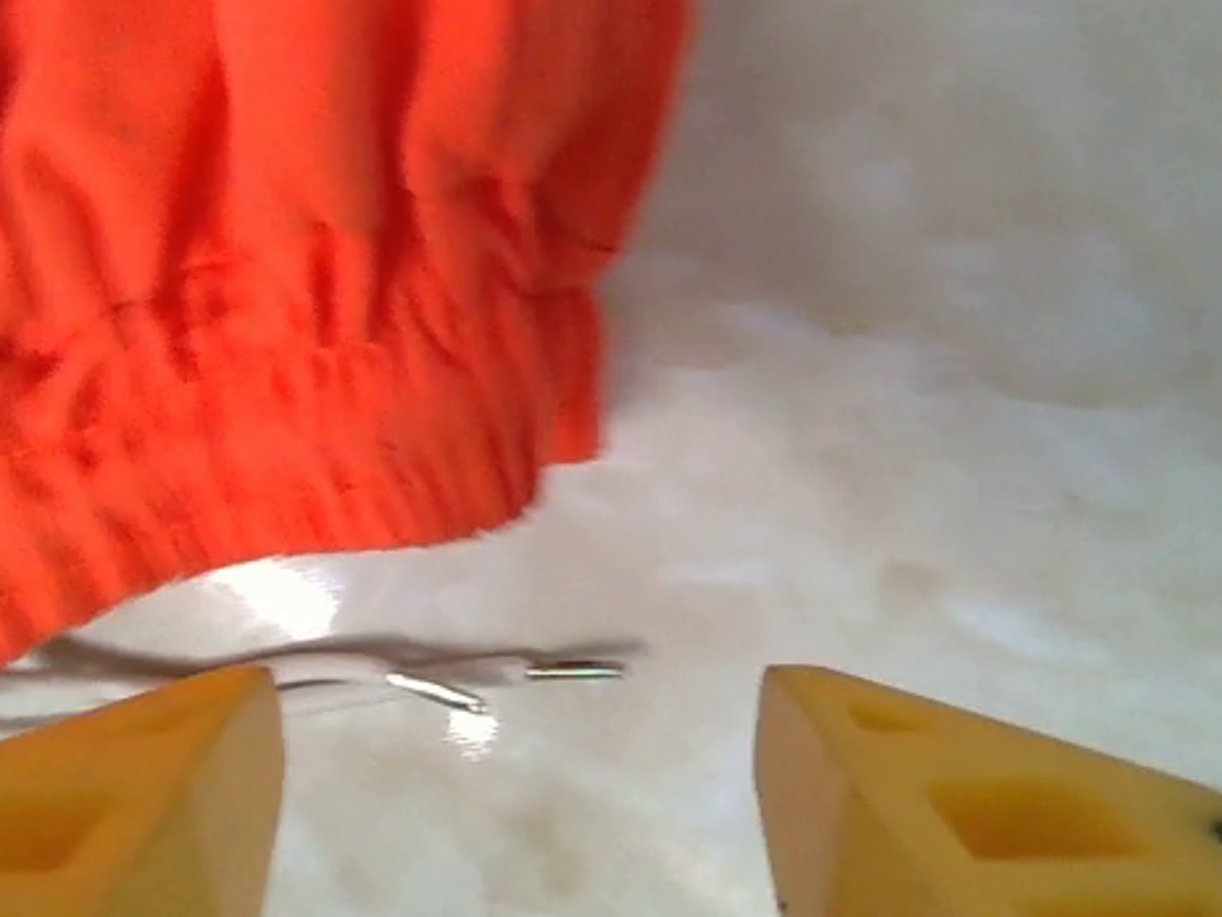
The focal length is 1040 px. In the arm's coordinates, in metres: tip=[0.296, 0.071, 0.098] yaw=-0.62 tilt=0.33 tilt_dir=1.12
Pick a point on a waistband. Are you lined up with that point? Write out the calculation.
Waistband: at (119, 475)
Going straight down, the gripper lands at: (540, 523)
Gap right in the picture ≈ -0.057 m
Gap up in the picture ≈ 0.010 m
Picture right, in the arm's axes = (cos(yaw), sin(yaw)) = (cos(-0.62), sin(-0.62)) = (0.814, -0.581)
Picture up, in the arm's axes = (-sin(yaw), cos(yaw)) = (0.581, 0.814)
Move = gap right × picture right + gap up × picture up = -0.057 × (0.814, -0.581) + 0.010 × (0.581, 0.814) = (-0.041, 0.041) m
Goal = tip + move = (0.296, 0.071) + (-0.041, 0.041) = (0.255, 0.112) m
Distance to move = √((-0.041)² + 0.041²) = 0.058 m
Lined up (within 0.02 m)? 0.058 ≥ 0.02, so no
